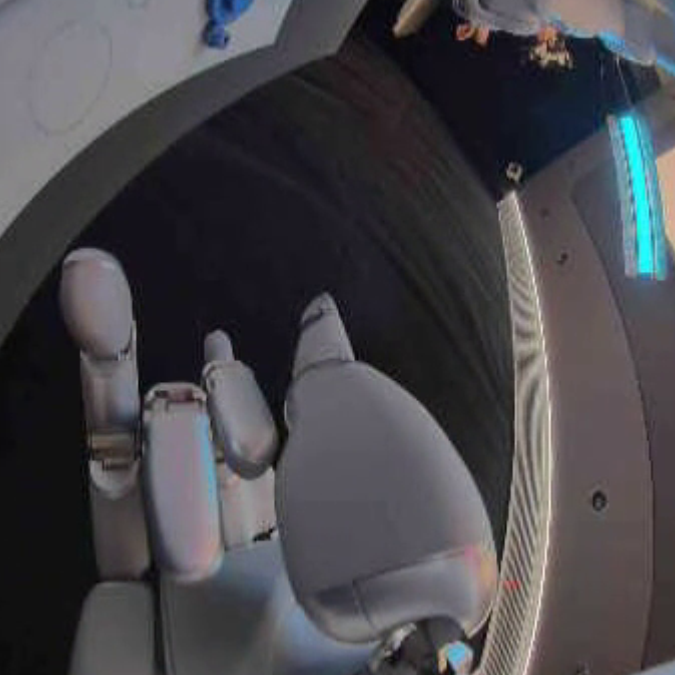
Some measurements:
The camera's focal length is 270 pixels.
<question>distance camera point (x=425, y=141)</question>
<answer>about 167.4 cm</answer>
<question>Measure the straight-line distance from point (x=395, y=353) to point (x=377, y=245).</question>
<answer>about 34.7 cm</answer>
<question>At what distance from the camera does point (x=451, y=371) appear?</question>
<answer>about 107.9 cm</answer>
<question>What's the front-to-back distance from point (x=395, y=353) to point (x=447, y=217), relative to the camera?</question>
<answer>about 53.7 cm</answer>
